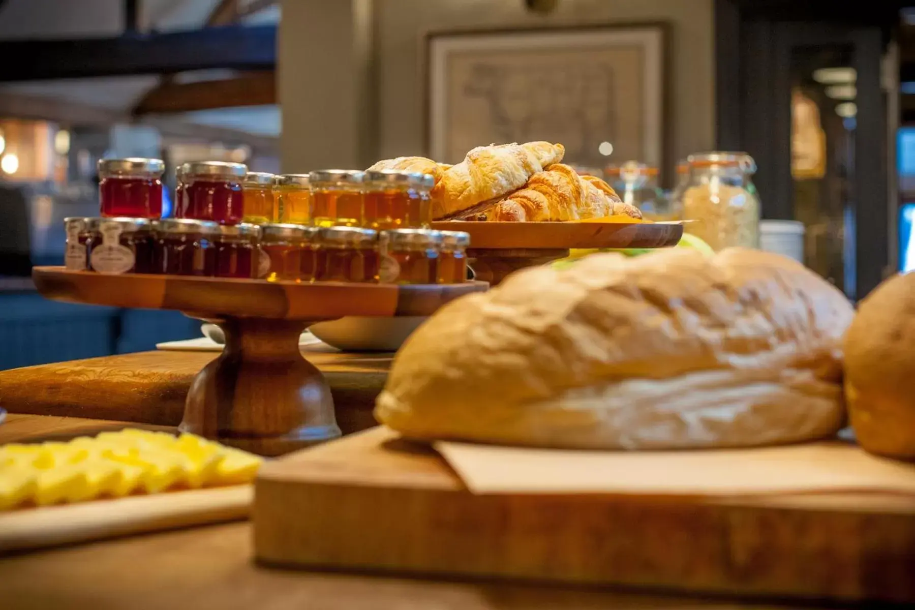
What would the wooden cake stand at [255, 344] measure tip to tip (meters)? 0.28 m
What would the croissant at [553, 200] measure tip to tip (meters)? 0.15 m
Report the point-to-point distance between the glass jar with lid at [721, 201] and the amber honey jar at [396, 200]. (Unit: meters) 0.74 m
Find the true width of the amber honey jar at [396, 200]. (Unit: meters) 0.04 m
To grasp the glass jar with lid at [721, 201], what opening width is needed (meters)? 0.11 m
camera to the wooden cake stand at [255, 344] distance pls
(Unit: meters) 1.02 m
